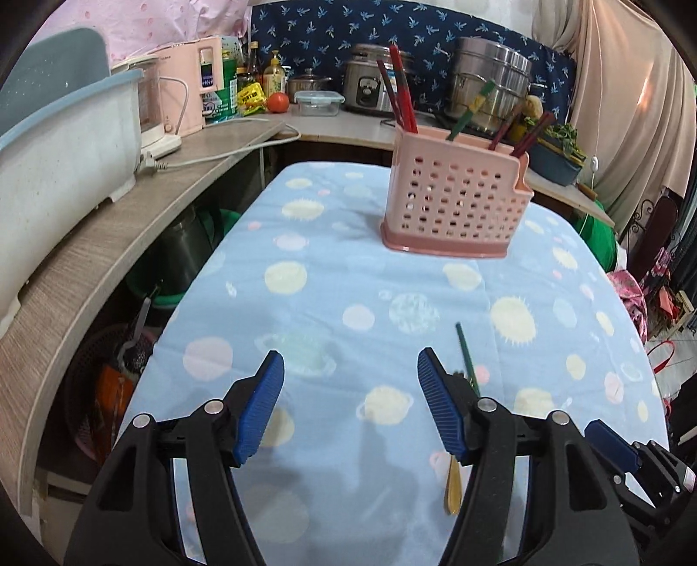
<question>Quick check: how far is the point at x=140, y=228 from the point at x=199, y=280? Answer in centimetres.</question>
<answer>9.3 centimetres</answer>
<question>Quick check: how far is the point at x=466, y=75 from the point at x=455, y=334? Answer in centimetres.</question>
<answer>78.5 centimetres</answer>
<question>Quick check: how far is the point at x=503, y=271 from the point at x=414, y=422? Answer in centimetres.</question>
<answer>23.6 centimetres</answer>
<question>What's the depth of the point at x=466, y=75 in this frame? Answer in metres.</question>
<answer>0.566 metres</answer>
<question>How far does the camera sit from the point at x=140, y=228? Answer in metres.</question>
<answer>0.220 metres</answer>
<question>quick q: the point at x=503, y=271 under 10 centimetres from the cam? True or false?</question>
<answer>false</answer>
